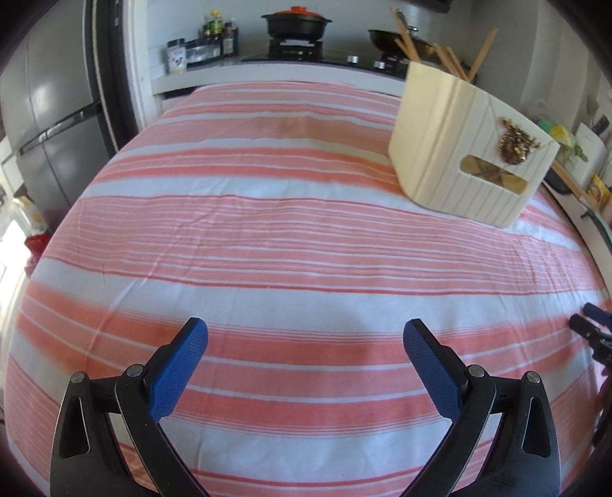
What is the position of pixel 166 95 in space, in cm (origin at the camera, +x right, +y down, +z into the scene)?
(-39.5, -45.3, 48.0)

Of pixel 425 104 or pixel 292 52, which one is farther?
pixel 292 52

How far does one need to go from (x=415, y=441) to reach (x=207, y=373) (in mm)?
114

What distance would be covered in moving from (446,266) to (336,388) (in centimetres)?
12.0

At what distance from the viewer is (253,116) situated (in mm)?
301

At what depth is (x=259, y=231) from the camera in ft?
0.53

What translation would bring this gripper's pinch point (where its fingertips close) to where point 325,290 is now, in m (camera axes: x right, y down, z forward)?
(0.013, -0.013, 0.007)

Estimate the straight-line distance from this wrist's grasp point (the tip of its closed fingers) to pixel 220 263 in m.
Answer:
0.06

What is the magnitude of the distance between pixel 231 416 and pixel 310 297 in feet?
0.26

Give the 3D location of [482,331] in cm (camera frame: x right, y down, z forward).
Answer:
(12.4, 5.5, 12.3)

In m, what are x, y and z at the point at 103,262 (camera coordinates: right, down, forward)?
(-0.154, 0.007, 0.133)

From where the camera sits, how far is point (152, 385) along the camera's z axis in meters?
0.06

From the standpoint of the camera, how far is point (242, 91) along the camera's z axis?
1.344ft

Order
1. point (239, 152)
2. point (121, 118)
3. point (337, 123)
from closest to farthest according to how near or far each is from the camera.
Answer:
point (239, 152)
point (337, 123)
point (121, 118)

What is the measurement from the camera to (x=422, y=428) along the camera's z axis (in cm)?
8.7

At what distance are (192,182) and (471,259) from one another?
0.25m

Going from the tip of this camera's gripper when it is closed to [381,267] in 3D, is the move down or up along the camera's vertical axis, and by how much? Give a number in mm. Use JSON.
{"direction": "up", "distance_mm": 25}

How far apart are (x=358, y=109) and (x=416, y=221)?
30.1 centimetres

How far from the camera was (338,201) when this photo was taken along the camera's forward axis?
0.19m

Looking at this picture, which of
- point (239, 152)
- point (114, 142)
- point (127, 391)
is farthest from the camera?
point (114, 142)

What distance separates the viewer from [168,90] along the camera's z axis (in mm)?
461

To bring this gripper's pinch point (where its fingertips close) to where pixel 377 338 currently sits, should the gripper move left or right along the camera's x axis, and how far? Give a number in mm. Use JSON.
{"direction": "right", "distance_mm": 41}

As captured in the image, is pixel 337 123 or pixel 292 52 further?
pixel 292 52

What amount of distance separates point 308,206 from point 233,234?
0.06 metres

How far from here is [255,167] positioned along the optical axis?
0.690 ft

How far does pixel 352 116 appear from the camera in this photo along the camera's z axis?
1.086ft

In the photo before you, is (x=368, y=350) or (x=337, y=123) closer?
(x=368, y=350)
